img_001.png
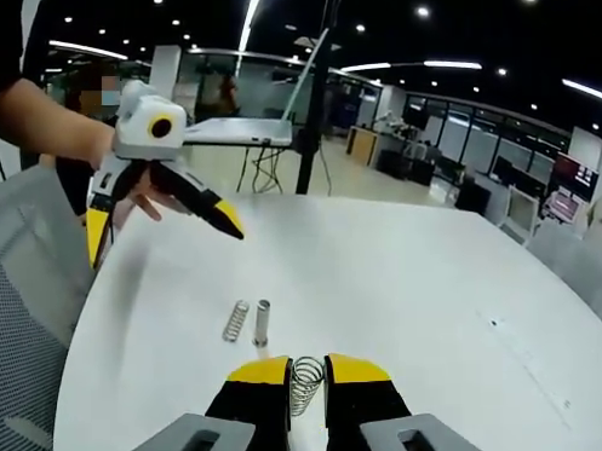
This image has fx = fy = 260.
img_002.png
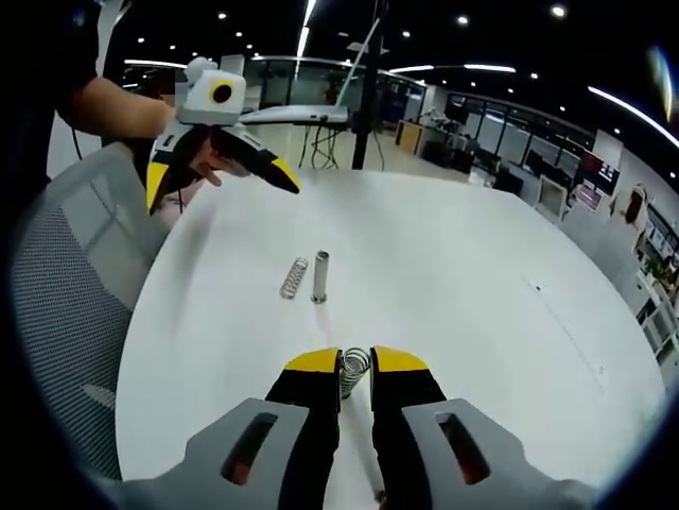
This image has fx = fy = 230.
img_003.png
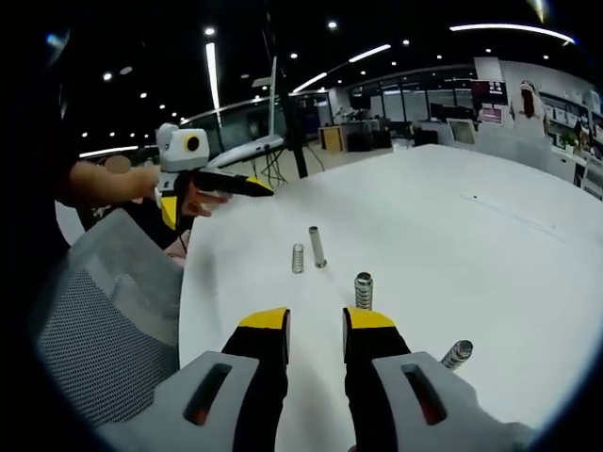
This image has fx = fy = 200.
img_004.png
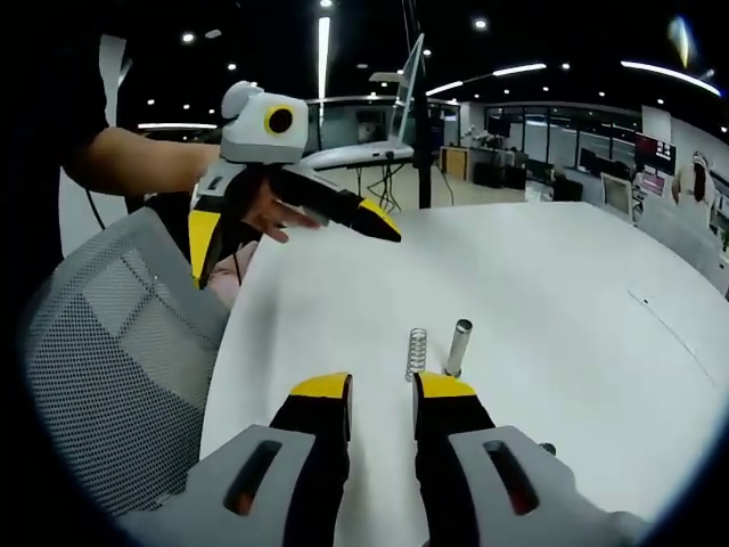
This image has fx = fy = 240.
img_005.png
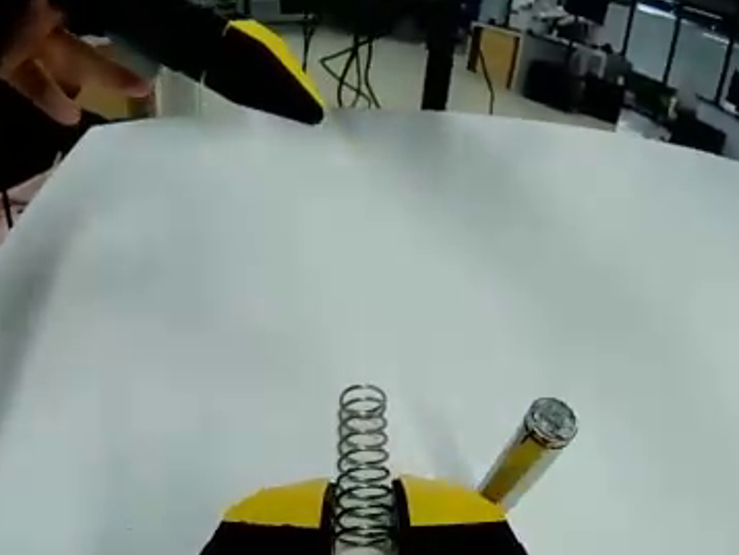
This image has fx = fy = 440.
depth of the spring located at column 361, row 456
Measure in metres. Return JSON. {"estimate_m": 0.128}
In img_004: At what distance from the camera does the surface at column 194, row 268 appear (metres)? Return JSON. {"estimate_m": 0.092}
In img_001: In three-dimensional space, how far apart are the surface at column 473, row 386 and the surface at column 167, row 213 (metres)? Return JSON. {"estimate_m": 0.571}
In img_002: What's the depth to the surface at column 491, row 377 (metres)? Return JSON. {"estimate_m": 0.166}
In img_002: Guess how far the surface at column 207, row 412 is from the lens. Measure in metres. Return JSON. {"estimate_m": 0.111}
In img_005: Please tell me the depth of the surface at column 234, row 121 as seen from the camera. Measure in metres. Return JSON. {"estimate_m": 0.396}
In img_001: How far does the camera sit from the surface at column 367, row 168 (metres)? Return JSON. {"estimate_m": 5.036}
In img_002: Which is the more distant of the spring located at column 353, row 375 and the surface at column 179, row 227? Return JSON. {"estimate": "surface at column 179, row 227"}
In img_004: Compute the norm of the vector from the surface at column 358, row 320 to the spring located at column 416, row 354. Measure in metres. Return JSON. {"estimate_m": 0.074}
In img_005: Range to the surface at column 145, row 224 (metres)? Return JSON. {"estimate_m": 0.228}
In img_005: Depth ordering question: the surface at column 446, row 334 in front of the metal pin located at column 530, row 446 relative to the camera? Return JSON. {"estimate": false}
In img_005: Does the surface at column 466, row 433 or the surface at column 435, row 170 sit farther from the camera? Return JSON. {"estimate": "surface at column 435, row 170"}
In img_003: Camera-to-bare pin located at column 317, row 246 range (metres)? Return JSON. {"estimate_m": 0.250}
